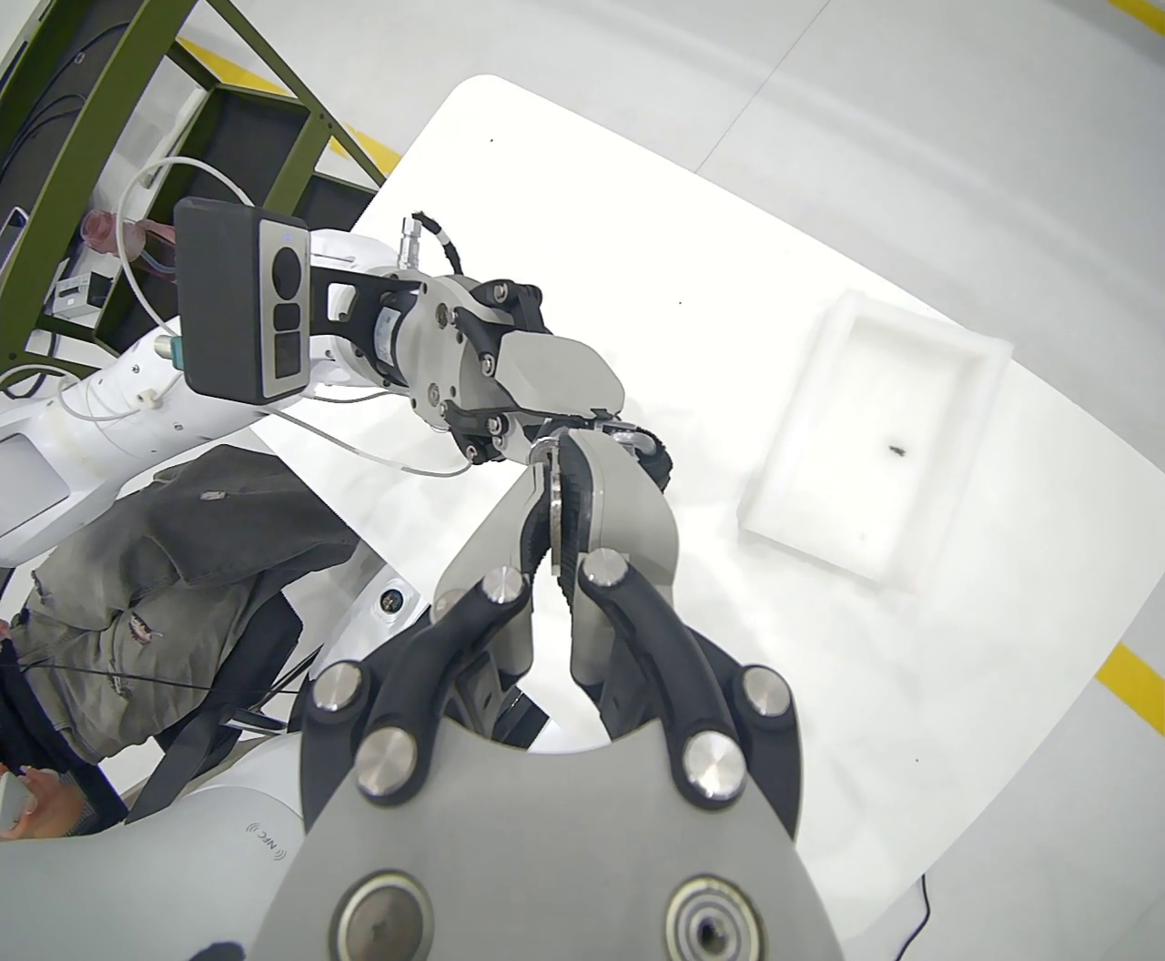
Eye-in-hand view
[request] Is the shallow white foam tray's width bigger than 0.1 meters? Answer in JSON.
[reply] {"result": true}
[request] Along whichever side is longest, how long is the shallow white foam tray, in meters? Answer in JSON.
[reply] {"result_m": 0.260}
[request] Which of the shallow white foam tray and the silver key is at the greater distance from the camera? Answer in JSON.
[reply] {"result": "shallow white foam tray"}
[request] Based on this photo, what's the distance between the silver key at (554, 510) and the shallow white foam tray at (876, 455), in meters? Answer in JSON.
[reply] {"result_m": 0.444}
